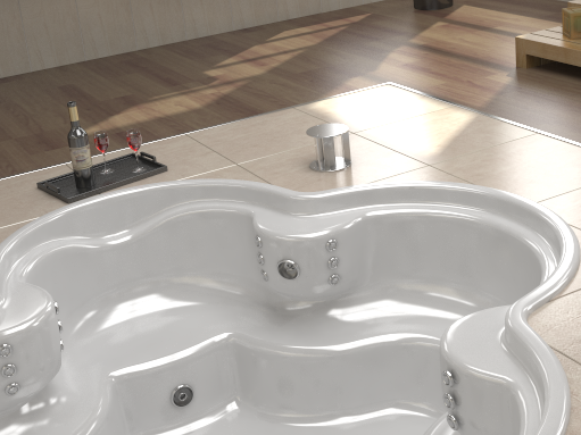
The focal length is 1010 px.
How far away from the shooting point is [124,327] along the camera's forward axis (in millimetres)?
3445

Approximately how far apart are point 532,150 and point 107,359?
1.60 metres

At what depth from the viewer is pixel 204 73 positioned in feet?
16.5

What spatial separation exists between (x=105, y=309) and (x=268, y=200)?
0.68m

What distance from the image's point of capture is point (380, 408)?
10.7ft

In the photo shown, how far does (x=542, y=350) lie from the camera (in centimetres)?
225

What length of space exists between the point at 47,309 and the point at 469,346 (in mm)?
1192

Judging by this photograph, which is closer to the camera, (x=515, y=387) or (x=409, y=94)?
(x=515, y=387)

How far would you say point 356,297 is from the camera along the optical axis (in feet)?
10.9

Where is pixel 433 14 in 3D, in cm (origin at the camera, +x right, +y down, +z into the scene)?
(84, -119, 581)

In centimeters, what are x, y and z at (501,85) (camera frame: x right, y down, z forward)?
(91, -57, 429)

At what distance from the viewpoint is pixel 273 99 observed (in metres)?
4.45

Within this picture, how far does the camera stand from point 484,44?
499 cm

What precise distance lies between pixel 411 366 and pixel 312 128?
90 cm

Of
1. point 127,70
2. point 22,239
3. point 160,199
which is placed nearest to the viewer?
point 22,239

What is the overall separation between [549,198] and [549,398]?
1132 millimetres

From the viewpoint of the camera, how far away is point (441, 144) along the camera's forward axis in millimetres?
3656

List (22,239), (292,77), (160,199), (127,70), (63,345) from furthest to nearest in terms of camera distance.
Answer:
(127,70) → (292,77) → (160,199) → (22,239) → (63,345)

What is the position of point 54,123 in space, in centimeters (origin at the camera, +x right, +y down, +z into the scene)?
(-104, -42, 445)

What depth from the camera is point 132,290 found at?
139 inches

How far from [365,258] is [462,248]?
316 millimetres

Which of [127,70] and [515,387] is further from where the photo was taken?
[127,70]

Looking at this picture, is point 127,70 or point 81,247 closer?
point 81,247
